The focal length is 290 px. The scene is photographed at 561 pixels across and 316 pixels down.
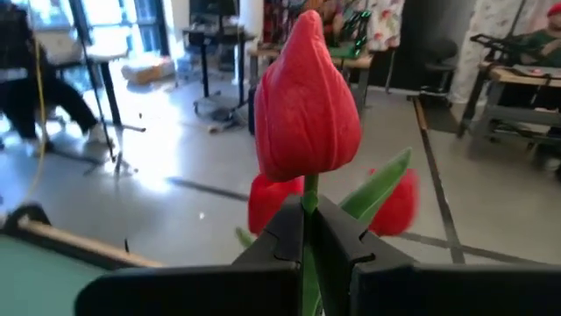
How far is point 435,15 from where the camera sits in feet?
13.929

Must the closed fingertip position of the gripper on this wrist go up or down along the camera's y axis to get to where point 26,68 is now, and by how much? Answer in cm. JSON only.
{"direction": "up", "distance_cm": 63.4}

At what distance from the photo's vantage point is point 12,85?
221.0cm

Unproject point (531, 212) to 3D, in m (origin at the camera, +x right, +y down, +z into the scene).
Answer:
(1.930, 0.430, 2.219)

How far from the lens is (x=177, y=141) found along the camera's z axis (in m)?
3.003

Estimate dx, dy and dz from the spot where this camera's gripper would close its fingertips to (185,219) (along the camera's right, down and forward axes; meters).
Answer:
(-0.700, 0.404, 1.837)

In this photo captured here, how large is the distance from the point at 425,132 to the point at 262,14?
279.8cm

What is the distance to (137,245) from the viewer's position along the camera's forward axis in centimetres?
171.5

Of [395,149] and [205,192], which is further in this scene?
[395,149]

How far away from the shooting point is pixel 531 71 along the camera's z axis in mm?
2662

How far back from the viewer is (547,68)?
2.736 metres

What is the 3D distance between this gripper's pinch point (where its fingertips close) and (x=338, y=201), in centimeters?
217.8

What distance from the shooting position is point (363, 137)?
11.028 ft

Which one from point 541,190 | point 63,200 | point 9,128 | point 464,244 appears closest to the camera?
point 464,244

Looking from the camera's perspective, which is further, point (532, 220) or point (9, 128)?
point (9, 128)

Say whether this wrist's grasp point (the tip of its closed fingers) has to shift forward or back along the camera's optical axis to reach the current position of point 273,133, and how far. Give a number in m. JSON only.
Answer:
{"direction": "back", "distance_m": 0.020}

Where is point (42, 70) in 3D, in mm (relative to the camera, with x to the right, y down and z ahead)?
(-1825, -654, 2111)

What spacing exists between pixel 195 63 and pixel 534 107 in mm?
5096

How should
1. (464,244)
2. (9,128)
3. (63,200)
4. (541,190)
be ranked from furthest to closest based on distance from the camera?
1. (9,128)
2. (541,190)
3. (63,200)
4. (464,244)

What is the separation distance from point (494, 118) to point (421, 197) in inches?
55.61

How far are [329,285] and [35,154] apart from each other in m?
3.442

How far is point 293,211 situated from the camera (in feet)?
0.287

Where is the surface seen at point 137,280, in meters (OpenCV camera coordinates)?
(-0.018, 0.015, 0.035)

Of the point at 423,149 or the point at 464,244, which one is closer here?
the point at 464,244

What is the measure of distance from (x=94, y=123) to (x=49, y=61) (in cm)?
85.6

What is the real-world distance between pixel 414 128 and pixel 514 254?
214.3cm

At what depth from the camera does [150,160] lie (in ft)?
8.619
